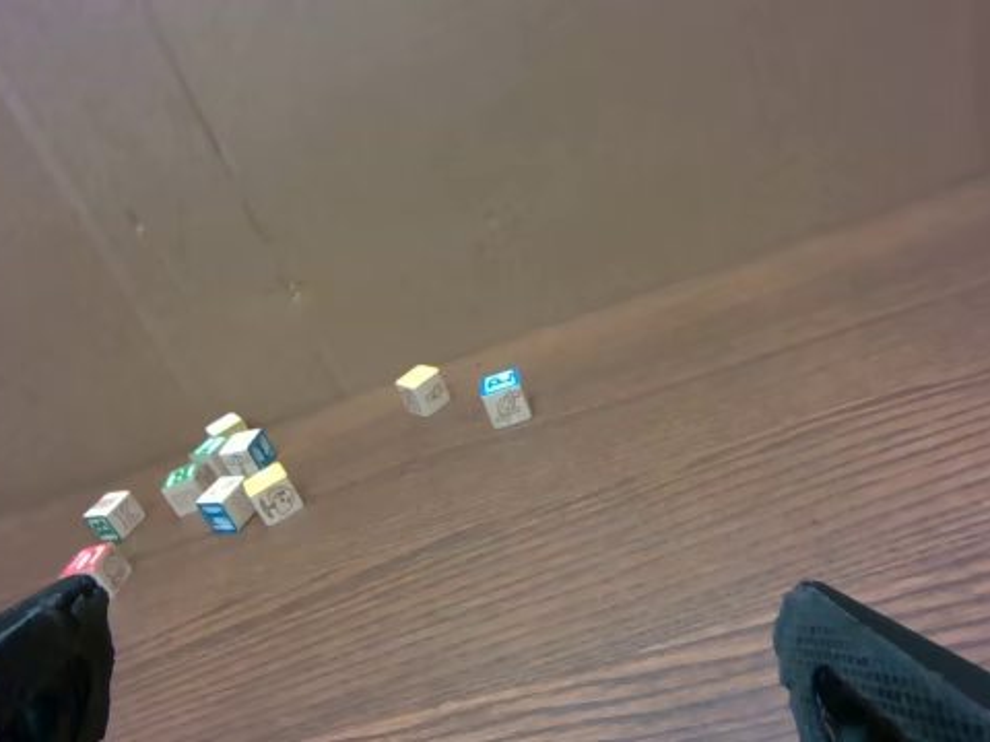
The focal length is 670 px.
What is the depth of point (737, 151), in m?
0.565
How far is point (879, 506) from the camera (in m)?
0.311
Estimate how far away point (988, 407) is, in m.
0.340
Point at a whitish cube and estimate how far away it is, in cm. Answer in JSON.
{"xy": [116, 514], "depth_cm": 56.2}
